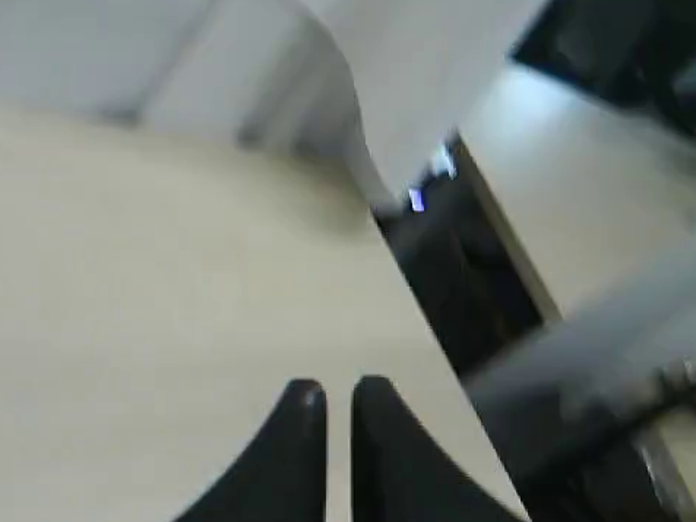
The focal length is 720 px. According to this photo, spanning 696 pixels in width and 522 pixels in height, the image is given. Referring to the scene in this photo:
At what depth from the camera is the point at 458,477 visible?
0.085 metres

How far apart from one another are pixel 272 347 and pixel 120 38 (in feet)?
0.855

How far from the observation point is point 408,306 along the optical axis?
72.1 cm

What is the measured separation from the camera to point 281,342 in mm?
577

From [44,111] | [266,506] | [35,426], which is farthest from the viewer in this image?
[44,111]

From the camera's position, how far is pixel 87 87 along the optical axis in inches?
21.97

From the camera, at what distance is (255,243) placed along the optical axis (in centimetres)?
64.9

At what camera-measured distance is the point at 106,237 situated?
54.9cm

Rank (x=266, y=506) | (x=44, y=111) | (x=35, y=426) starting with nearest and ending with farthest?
(x=266, y=506)
(x=35, y=426)
(x=44, y=111)

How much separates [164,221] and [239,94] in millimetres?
133

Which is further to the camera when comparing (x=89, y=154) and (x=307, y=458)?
(x=89, y=154)

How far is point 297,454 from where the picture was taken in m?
0.089

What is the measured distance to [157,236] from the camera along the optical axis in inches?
22.90

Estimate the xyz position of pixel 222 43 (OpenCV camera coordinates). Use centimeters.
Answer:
(-10.0, -17.5, 57.8)

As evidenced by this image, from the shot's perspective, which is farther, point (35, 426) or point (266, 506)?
point (35, 426)

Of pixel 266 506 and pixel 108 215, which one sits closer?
pixel 266 506

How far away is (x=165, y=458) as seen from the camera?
1.452 ft

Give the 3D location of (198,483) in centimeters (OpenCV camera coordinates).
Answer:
(-9.3, 13.8, 44.5)

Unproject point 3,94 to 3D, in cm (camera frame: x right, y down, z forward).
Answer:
(-25.6, -12.4, 53.0)

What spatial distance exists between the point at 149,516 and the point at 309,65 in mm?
405

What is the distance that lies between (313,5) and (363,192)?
274 mm

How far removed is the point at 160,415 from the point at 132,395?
0.022 m

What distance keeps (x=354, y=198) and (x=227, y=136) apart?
0.182 meters
